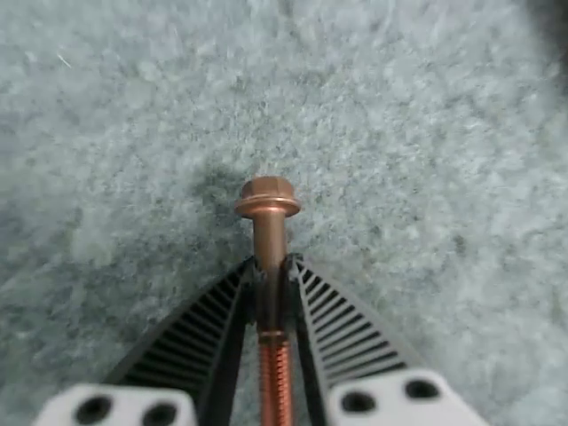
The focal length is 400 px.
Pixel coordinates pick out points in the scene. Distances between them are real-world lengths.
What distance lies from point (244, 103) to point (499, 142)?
0.104 m

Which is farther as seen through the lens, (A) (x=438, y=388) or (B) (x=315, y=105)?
(B) (x=315, y=105)

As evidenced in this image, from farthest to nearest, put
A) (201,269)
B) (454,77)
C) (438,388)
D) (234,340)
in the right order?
(454,77) → (201,269) → (234,340) → (438,388)

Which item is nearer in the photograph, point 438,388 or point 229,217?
point 438,388

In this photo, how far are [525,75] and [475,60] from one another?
23 millimetres

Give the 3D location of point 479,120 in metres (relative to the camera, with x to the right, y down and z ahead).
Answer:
(0.080, -0.038, 0.164)

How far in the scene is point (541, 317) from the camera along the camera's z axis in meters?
0.152

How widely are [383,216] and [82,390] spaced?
11.4 cm

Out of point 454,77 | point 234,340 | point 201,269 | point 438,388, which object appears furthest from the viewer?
point 454,77

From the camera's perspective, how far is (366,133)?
159 mm

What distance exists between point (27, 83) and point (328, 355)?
0.149 meters

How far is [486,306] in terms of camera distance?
15.1 centimetres

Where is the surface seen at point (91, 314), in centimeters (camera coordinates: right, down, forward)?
(-6.7, 3.5, 14.0)

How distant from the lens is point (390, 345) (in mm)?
88

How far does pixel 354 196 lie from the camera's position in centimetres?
15.4

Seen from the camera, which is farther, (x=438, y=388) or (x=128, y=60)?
(x=128, y=60)

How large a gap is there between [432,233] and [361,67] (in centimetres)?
7.3

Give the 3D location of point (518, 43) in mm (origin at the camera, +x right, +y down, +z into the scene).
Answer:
(101, -74, 172)

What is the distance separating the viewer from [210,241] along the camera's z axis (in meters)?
0.147

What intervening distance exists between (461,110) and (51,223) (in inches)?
6.42

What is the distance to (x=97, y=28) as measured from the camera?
0.519 feet

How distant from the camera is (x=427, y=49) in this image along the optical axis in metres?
0.168

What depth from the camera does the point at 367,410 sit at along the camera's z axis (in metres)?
0.074
